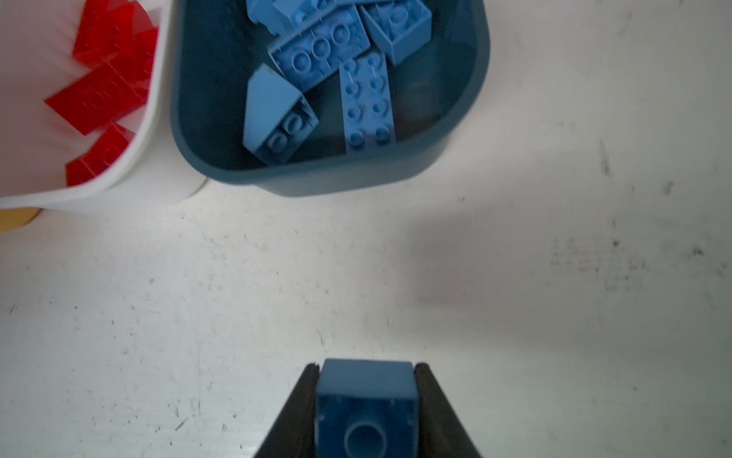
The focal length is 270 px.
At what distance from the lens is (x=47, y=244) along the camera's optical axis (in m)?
0.24

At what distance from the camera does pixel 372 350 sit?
16.8 cm

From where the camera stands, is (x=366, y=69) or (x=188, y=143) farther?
(x=366, y=69)

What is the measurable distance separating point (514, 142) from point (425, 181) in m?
0.06

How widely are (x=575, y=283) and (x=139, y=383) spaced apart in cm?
28.8

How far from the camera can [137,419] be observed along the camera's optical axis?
191mm

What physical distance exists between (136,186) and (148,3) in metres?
0.22

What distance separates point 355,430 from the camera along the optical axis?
0.07 metres

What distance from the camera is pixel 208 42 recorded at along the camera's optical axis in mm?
172

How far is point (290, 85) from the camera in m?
0.17

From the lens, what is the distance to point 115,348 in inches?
8.04

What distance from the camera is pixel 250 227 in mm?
199

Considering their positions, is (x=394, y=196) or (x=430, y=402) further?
(x=394, y=196)

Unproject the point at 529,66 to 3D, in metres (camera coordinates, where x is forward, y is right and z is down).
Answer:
(0.178, 0.109, -0.101)

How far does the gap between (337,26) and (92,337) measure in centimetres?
28.0

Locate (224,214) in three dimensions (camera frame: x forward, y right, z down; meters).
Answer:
(0.206, -0.106, -0.010)

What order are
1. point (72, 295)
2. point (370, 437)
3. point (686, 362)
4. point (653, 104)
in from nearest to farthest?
point (370, 437), point (686, 362), point (653, 104), point (72, 295)
